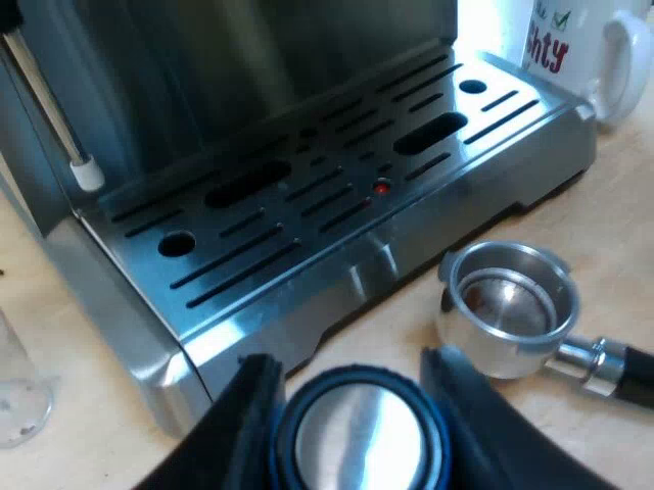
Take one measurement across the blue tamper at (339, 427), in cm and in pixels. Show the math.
True span ≈ 2.4 cm
Edges: (279, 427), (446, 427)
Span in the image = 446 - 279 = 167 px
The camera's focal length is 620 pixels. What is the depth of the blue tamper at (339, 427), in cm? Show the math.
Depth = focal length · true span / span in the image = 620 · 2.4 / 167 = 8.9 cm
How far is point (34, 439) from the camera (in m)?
0.311
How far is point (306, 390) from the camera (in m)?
0.092
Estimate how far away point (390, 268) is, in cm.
33.2
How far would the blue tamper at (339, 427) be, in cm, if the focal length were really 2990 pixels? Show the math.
Depth = focal length · true span / span in the image = 2990 · 2.4 / 167 = 43.0 cm
